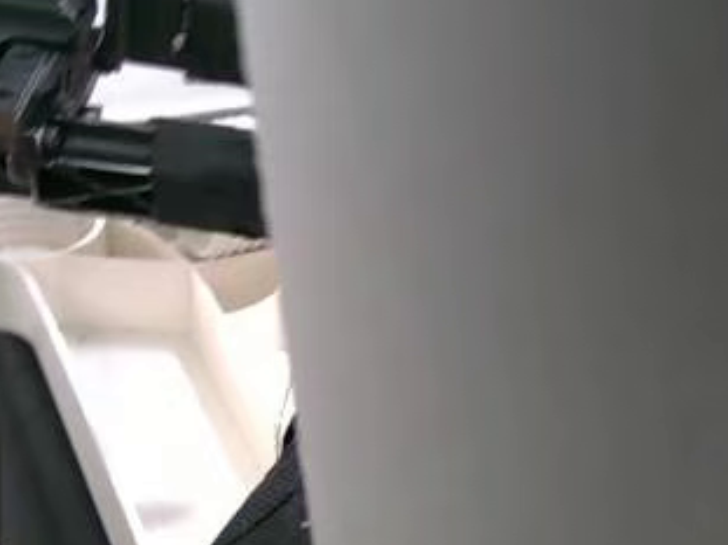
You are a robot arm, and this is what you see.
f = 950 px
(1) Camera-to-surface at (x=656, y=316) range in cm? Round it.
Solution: 4
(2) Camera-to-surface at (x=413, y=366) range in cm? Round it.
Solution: 5
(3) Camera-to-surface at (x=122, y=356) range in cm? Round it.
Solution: 36
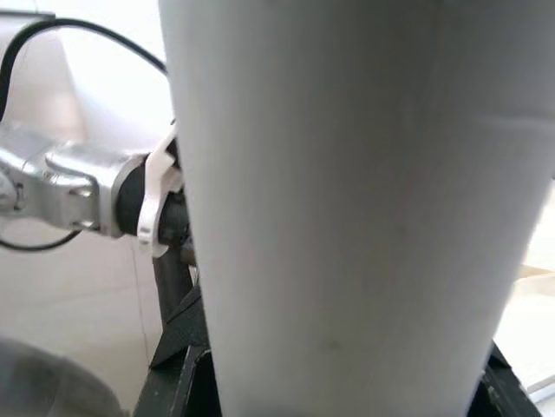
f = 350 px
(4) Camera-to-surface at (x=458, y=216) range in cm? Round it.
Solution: 4
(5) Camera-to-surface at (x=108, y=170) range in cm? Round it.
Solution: 23
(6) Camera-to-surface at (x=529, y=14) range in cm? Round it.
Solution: 4
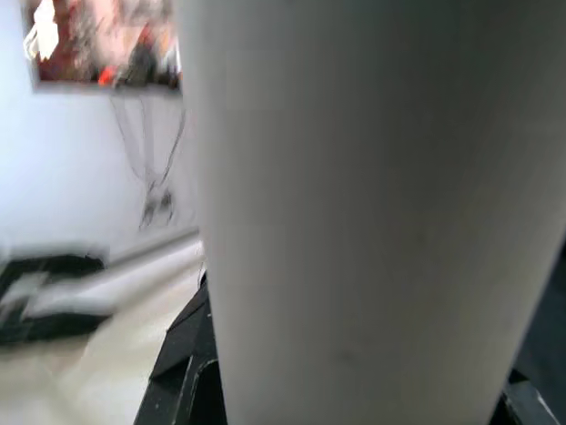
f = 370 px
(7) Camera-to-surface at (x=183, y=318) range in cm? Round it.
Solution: 8
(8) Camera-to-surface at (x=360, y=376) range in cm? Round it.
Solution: 5
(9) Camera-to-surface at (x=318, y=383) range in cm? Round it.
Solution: 6
